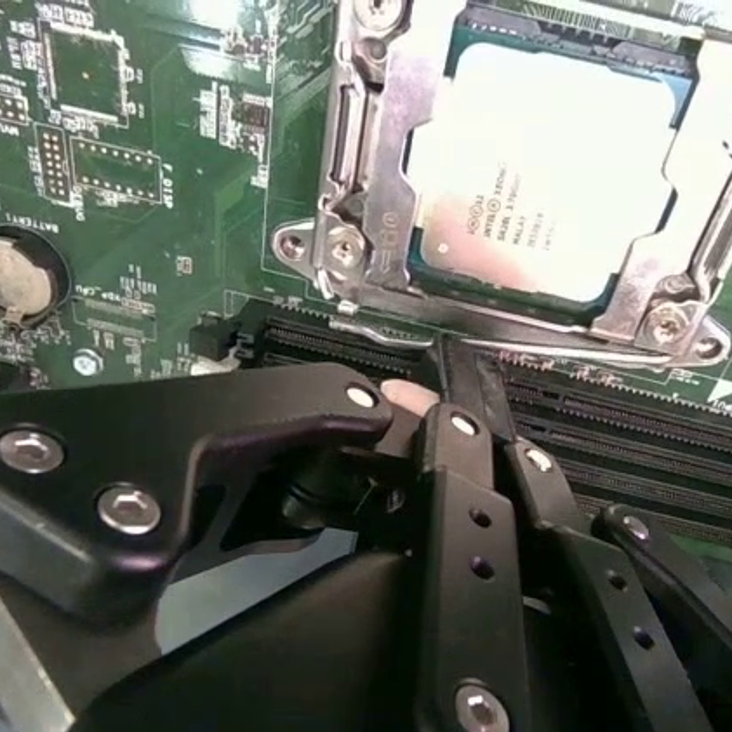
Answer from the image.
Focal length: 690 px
If the cpu were knocked directly away from the round coin battery @ [9, 277], would it slide toward the left or right edge of the picture?
Answer: Right
Is the x-value of the round coin battery @ [9, 277] larger than that of the cpu in the image?
Answer: No
